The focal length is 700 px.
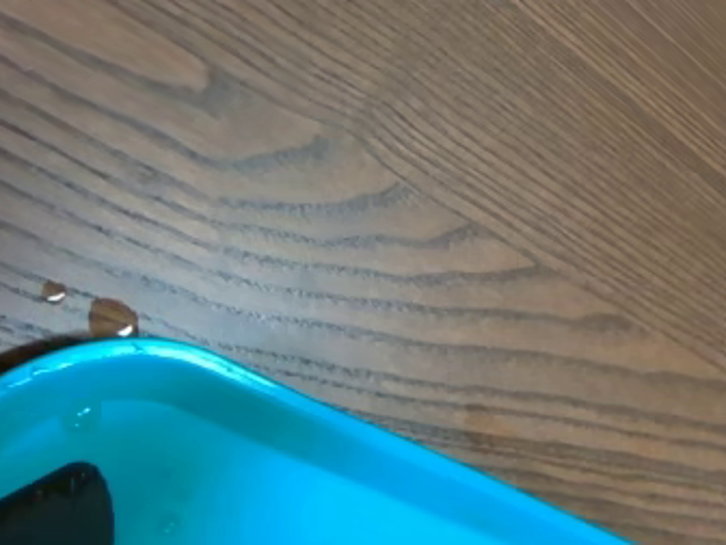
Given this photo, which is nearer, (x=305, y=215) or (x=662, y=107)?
(x=305, y=215)

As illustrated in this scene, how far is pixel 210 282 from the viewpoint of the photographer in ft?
0.65

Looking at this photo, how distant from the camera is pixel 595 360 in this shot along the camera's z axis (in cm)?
26.6

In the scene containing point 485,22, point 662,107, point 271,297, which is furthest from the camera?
point 662,107

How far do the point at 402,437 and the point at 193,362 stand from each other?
0.07 meters

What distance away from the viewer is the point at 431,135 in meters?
0.24

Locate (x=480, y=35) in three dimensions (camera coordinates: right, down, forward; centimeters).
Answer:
(4.4, -8.8, 25.4)

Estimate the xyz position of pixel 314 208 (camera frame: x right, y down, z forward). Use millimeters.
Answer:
(-14, -19, 216)

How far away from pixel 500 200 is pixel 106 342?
0.14 metres

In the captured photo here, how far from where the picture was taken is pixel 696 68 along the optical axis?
1.040 feet

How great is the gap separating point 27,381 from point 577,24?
0.774ft

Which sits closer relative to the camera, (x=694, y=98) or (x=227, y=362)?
(x=227, y=362)

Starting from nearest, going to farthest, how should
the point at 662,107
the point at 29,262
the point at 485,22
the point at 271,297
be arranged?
1. the point at 29,262
2. the point at 271,297
3. the point at 485,22
4. the point at 662,107

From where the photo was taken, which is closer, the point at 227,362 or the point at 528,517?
the point at 227,362

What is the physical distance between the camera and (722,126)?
1.057 feet

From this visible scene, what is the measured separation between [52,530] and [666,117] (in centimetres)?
29.4

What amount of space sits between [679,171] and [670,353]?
3.26 inches

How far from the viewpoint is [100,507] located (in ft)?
0.33

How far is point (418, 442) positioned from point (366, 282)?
5.4 centimetres

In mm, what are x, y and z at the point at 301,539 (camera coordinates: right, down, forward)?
(-17, 75, 202)

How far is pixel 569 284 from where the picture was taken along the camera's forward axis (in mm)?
264

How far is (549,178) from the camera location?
10.39 inches

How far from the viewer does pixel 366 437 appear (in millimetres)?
199
